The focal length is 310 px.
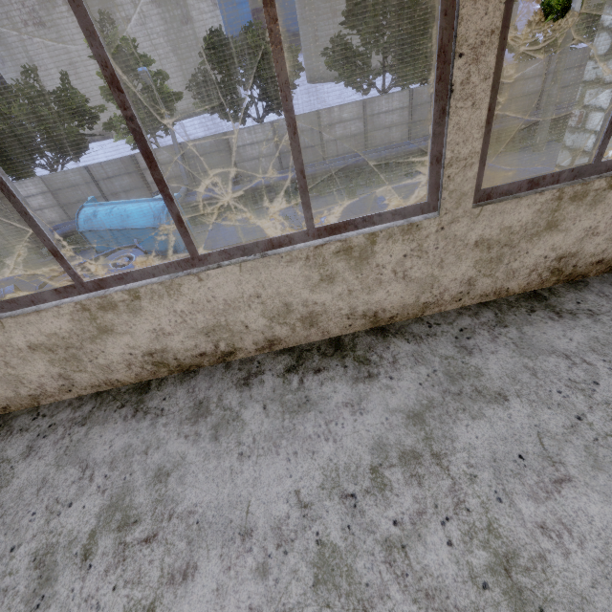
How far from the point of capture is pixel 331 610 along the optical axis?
1.21 m

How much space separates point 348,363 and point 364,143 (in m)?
21.5

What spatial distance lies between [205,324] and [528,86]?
2679 centimetres

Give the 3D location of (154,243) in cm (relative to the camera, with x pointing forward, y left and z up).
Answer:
(1391, 689, 285)

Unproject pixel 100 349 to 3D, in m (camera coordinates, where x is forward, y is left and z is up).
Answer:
(2.13, 1.43, -0.30)

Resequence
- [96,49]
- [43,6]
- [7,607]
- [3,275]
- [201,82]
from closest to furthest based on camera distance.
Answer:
[96,49], [7,607], [3,275], [201,82], [43,6]

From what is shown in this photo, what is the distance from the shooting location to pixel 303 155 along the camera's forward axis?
65.8 feet

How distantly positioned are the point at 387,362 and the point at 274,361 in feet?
2.67

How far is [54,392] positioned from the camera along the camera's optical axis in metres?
2.32

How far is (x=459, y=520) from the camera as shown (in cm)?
136

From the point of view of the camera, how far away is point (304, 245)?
6.23 ft

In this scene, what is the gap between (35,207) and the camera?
64.8 ft

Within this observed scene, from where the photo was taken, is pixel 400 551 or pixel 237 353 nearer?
pixel 400 551

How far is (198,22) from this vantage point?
2729 inches

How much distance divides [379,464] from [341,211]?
15.2 meters

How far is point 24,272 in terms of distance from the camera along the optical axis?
16391mm

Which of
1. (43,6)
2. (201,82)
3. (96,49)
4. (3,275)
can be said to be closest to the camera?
(96,49)

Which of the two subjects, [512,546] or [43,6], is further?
[43,6]

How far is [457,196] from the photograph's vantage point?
5.92ft

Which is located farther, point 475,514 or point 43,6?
point 43,6

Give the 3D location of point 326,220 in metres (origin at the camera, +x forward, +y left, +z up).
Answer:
(15.15, -1.02, 4.24)

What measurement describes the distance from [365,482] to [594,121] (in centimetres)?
526

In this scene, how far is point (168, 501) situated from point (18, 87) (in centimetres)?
2706
